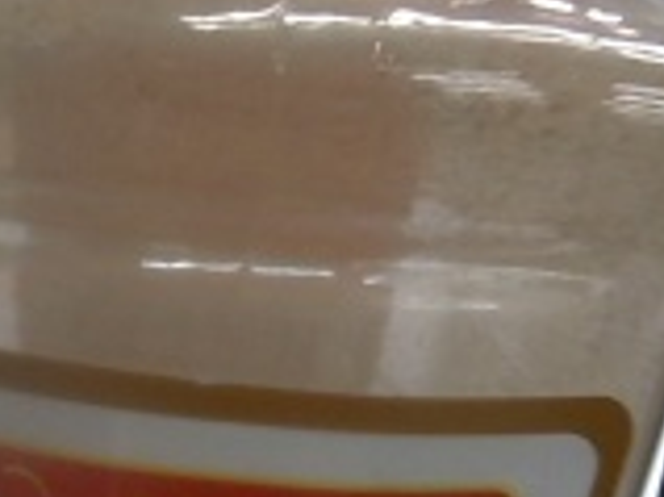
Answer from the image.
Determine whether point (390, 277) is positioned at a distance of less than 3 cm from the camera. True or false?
False.
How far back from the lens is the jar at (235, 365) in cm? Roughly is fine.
6
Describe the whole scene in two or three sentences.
This is a blurry close-up of a shiny, see-through surface, like the side of a container, with a beige-brown tone behind it. Bright streaks of reflected light run across it. Along the bottom is part of a label with a brown border, a pale band and a red area.
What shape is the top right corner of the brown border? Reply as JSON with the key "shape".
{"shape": "rounded"}
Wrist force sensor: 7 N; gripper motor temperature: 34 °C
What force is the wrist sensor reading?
The wrist force sensor reads 7 N.
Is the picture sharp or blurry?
Blurry
